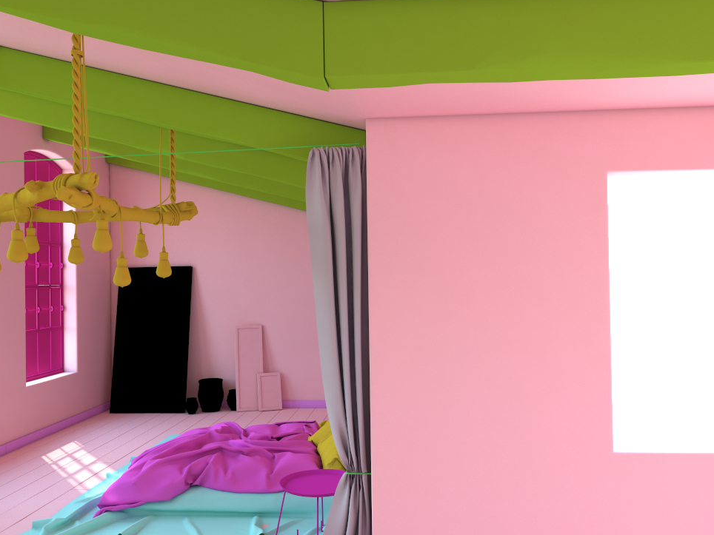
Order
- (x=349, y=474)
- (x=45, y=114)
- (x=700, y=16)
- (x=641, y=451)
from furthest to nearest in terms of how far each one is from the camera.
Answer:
(x=45, y=114) > (x=349, y=474) > (x=641, y=451) > (x=700, y=16)

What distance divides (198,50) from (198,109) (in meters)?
2.15

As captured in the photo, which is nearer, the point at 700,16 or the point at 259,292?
the point at 700,16

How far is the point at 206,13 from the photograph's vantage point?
233 cm

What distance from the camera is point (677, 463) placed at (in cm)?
378

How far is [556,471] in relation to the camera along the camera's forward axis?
3.85 meters

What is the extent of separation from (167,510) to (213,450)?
2.04 feet

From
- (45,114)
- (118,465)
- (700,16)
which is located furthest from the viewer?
(118,465)

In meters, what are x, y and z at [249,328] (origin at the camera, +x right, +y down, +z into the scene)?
(-1.64, 0.93, 10.05)

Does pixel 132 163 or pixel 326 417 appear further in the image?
pixel 132 163

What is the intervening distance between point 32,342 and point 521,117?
726 cm

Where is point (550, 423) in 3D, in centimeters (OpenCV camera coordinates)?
(114, 92, 385)

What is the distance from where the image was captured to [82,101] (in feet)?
11.6

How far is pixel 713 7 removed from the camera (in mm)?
2176

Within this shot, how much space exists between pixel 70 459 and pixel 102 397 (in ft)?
9.22

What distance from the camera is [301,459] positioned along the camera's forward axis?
574 centimetres

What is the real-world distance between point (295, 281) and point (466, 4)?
8036mm

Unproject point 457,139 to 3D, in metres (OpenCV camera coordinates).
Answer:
(0.60, -0.77, 3.92)

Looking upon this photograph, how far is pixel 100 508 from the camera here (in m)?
5.59

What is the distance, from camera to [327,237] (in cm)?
405

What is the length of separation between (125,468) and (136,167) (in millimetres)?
5018

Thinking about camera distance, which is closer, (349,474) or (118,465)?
(349,474)

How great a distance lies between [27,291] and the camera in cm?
851
